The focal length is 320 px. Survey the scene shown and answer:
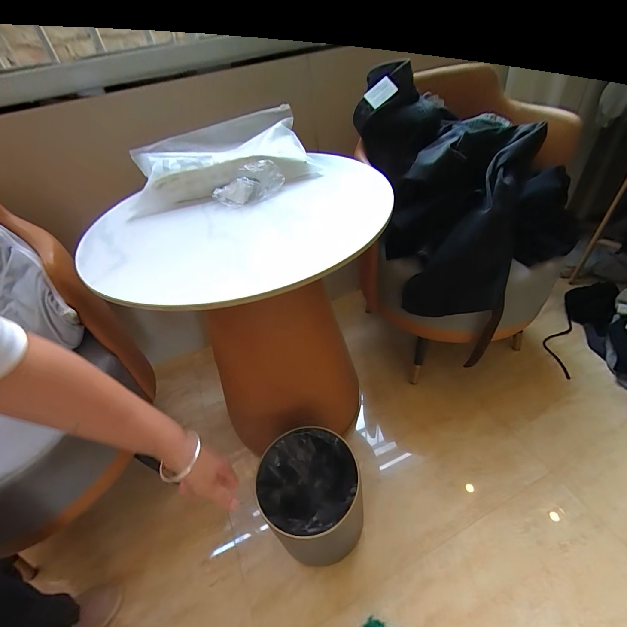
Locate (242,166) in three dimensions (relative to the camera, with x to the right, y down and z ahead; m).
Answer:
(-0.140, -0.291, 0.642)

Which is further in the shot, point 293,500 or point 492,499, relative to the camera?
point 492,499

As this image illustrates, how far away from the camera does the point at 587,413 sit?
3.098ft

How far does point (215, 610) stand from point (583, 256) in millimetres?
1688

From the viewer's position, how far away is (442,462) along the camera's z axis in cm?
89.4

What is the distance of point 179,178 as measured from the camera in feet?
2.111

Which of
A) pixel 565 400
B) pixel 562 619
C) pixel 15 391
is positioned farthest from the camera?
pixel 565 400

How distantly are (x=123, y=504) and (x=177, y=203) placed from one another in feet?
2.844

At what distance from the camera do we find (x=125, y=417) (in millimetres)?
354

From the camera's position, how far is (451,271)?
2.443 feet

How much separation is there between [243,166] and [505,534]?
1.008 meters

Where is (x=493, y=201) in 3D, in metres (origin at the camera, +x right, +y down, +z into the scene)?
(0.385, -0.239, 0.693)

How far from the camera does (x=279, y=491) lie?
2.301ft

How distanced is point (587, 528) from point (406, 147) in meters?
1.065

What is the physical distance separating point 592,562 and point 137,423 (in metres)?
0.976

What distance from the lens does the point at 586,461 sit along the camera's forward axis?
0.849 meters

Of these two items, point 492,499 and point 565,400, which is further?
point 565,400

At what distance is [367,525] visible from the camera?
0.796 meters

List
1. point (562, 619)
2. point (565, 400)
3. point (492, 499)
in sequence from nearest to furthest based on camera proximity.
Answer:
point (562, 619) < point (492, 499) < point (565, 400)

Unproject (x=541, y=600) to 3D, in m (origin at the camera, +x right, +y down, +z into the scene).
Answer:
(0.474, 0.596, 0.673)

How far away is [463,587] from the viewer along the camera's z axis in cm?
69.8

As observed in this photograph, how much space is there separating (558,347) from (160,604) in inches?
54.52

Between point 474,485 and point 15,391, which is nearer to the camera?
point 15,391
